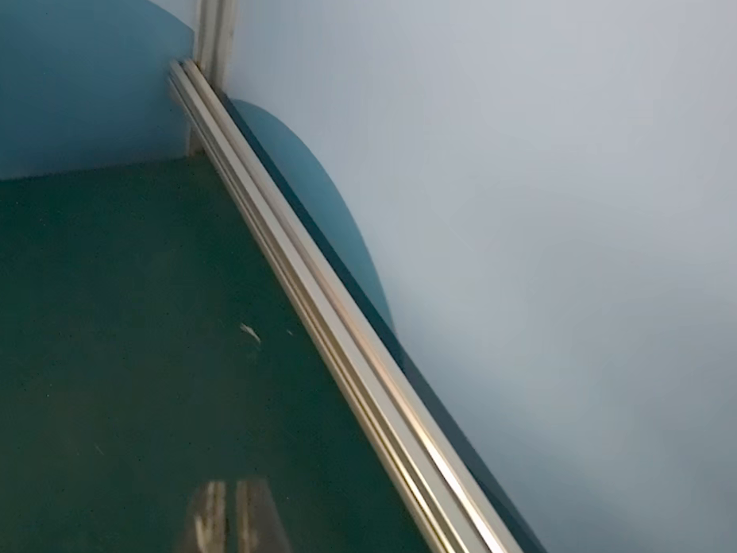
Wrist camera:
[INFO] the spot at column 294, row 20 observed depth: 46.1 cm
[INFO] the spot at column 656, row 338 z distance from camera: 29.4 cm
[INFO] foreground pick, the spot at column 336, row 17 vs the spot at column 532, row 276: The spot at column 532, row 276
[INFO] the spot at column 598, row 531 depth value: 33.7 cm
